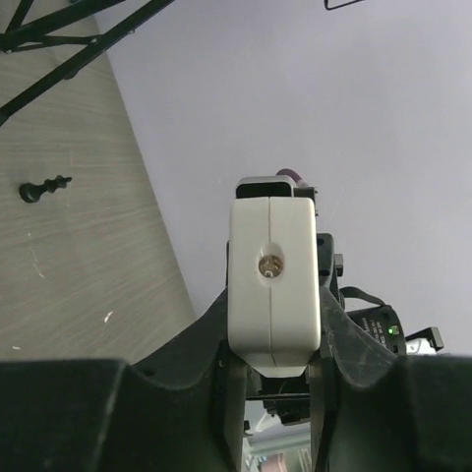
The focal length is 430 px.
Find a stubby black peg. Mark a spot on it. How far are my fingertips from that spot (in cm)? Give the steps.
Where the fingertips would meet: at (274, 289), depth ≈ 14.9 cm
Stubby black peg: at (32, 191), depth ≈ 51.9 cm
Forward = object depth - fingertip depth = 51.9 - 14.9 = 37.0 cm
Right of the fingertips ≈ -30.5 cm
Down from the fingertips ≈ -7.5 cm
Total distance = √(forward² + right² + down²) = √(37.0² + (-30.5)² + (-7.5)²) = 48.5 cm
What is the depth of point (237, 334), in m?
0.090
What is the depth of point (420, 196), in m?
0.847
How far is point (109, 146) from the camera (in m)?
0.751
